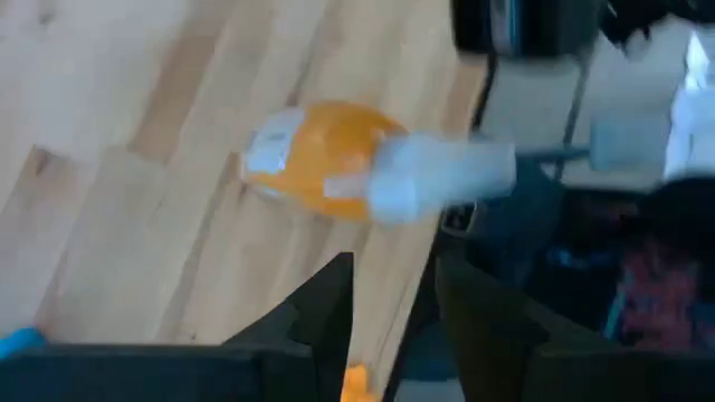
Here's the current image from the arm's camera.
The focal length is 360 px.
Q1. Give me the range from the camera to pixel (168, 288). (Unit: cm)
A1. 32.8 centimeters

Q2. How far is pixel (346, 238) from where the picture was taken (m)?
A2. 0.416 meters

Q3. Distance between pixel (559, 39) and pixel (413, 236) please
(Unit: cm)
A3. 36.2 centimeters

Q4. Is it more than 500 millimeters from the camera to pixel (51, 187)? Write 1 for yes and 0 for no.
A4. 0

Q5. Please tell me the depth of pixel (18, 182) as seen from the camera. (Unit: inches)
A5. 10.7 inches

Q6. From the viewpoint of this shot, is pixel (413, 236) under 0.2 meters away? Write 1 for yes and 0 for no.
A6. 0

